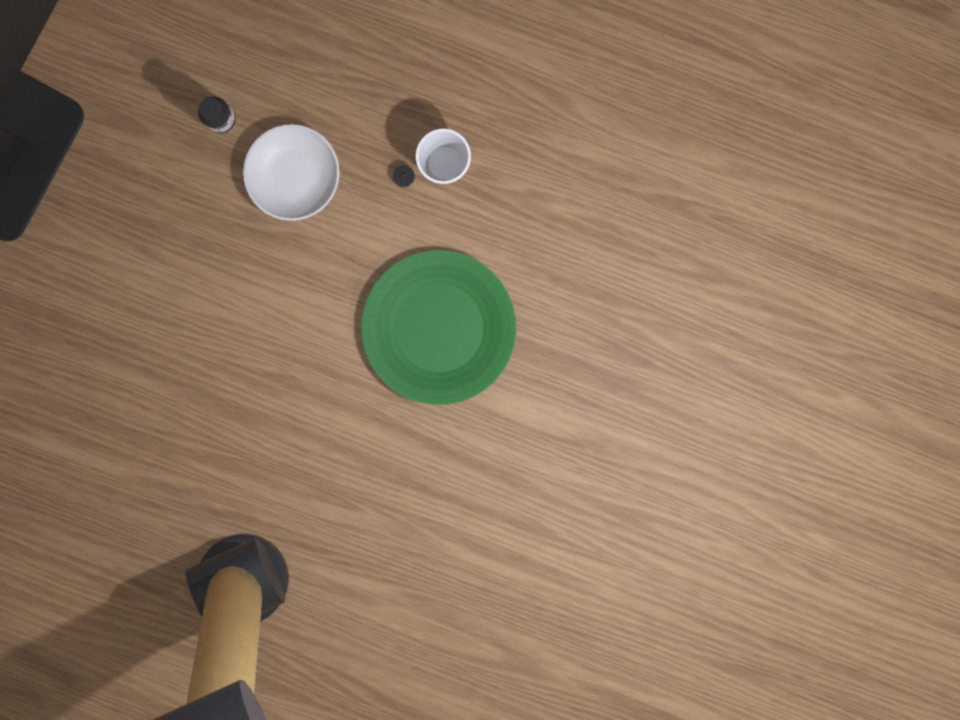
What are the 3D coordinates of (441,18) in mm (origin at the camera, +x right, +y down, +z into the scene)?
(-54, -475, 2826)

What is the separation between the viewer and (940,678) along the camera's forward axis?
282.1 centimetres

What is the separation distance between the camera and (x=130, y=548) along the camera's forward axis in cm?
282.4

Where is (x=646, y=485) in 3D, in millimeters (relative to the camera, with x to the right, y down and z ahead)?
(231, 174, 2823)

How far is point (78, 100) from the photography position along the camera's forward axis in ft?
9.28

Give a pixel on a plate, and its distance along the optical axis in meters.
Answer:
[439,327], 2.821 meters

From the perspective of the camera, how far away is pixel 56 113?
281.7cm

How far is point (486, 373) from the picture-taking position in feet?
9.21

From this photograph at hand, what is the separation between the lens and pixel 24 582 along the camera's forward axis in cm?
282.4

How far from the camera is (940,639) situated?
2822 mm

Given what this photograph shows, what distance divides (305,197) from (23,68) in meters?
0.43

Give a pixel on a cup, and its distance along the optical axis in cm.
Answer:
(443,156), 282.2 cm

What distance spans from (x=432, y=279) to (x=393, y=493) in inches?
11.89

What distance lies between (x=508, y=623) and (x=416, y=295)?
18.62 inches

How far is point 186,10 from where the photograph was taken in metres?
2.83

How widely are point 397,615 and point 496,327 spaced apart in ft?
1.39
